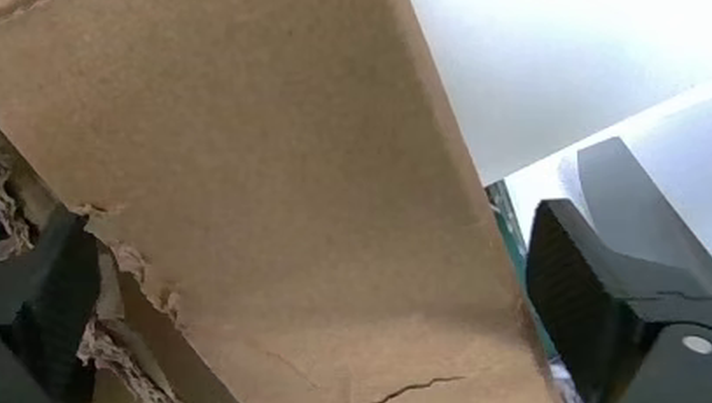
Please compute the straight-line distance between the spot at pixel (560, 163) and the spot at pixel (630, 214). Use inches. 4.8 in
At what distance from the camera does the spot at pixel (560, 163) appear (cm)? 92.1 cm
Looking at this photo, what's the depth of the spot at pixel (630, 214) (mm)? 822 mm
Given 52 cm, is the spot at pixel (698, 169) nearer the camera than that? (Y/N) N
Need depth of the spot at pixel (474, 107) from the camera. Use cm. 39.3 cm
